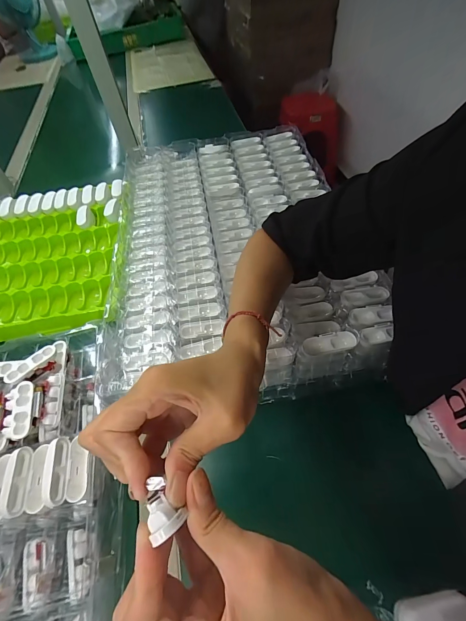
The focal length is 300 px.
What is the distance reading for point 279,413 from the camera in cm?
38.7

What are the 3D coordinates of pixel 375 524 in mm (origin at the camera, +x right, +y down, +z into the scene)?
(154, 232, 323)

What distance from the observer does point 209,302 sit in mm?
436

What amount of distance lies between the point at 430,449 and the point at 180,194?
0.587 meters

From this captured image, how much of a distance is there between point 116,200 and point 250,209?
31.2cm

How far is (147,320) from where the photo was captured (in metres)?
0.423

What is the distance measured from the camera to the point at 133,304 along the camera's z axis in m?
0.447

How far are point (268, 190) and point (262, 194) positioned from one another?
0.016 m

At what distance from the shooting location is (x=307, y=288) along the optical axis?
0.446 meters

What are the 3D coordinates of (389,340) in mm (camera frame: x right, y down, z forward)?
(191, 37, 365)

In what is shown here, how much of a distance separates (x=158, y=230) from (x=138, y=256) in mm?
76

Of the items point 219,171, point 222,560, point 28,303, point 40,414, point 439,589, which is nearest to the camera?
point 222,560

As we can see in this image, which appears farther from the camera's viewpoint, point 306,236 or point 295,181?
point 295,181

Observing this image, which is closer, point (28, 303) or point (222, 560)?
point (222, 560)

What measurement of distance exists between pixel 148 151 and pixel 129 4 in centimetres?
137.5

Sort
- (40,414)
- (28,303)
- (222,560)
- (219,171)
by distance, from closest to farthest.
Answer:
(222,560) → (40,414) → (28,303) → (219,171)

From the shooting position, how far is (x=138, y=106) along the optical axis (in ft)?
3.747

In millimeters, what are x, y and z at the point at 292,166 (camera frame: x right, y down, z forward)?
(123, -298, 614)

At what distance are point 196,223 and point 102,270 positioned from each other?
21.6 centimetres

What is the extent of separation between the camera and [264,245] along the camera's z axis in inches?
13.54

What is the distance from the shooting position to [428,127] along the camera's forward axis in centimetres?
185.1

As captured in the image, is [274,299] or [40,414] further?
[40,414]

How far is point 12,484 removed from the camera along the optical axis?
1.024 ft
